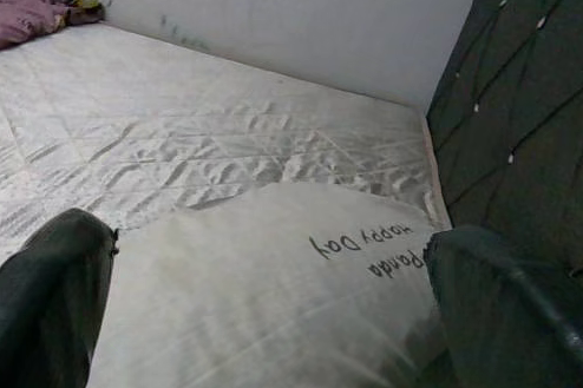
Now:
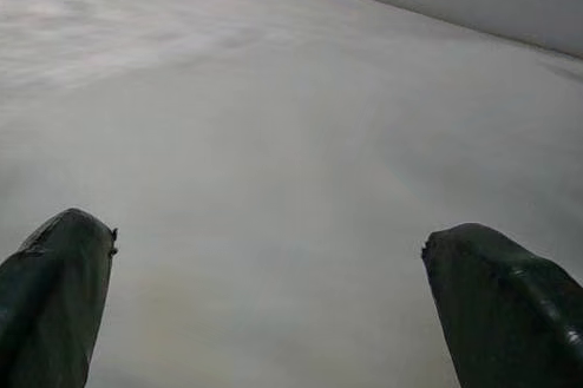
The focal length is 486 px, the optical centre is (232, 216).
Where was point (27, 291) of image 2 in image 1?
on the gripper
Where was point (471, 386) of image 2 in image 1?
on the gripper
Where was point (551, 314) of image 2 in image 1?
on the gripper
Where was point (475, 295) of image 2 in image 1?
on the gripper
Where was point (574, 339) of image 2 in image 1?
on the gripper
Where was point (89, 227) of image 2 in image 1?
on the gripper
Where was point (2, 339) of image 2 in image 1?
on the gripper
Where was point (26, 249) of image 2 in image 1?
on the gripper
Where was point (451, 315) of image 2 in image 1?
on the gripper
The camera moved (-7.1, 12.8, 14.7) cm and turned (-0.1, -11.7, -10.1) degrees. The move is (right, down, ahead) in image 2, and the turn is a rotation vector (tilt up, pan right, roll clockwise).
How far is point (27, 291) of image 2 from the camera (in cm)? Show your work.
Match in image 1: it moves with the camera, so can't triangulate
Estimated depth ≈ 6.6 cm
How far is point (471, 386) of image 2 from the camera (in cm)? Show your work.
Match in image 1: it moves with the camera, so can't triangulate
Estimated depth ≈ 8.4 cm
